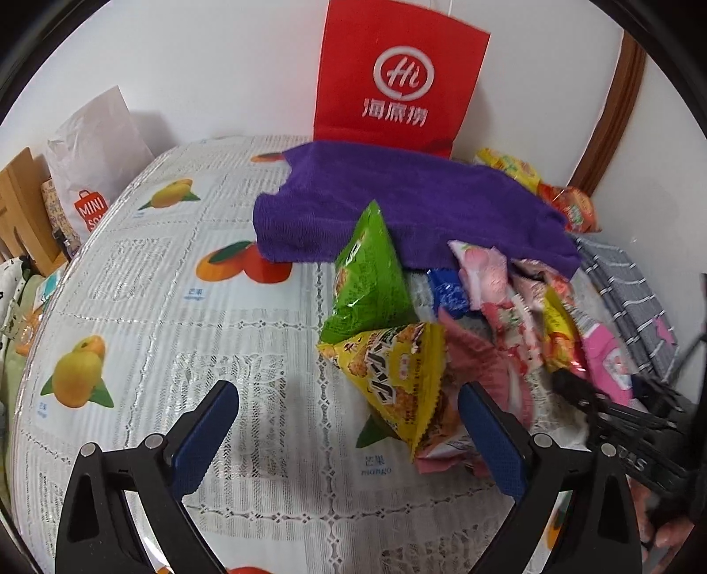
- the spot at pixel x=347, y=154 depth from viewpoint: 32.1cm
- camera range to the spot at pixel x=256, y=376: 15.4cm
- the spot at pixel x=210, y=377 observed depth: 14.9cm
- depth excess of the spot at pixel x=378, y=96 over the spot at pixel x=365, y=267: 13.8cm
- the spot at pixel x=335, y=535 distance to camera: 10.2cm
